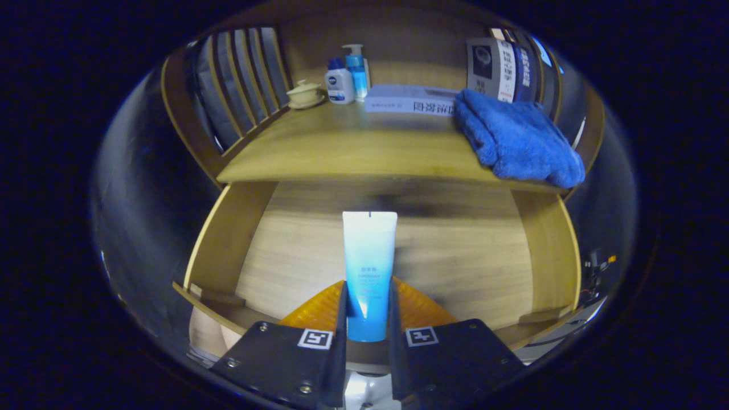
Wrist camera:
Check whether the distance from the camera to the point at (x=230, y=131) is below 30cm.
no

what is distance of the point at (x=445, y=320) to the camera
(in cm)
approx. 8cm

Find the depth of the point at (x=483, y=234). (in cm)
approx. 26cm

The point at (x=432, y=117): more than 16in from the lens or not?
no

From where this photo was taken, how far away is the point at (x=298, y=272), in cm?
approx. 25cm

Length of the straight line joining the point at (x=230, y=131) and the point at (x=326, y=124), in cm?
approx. 45cm

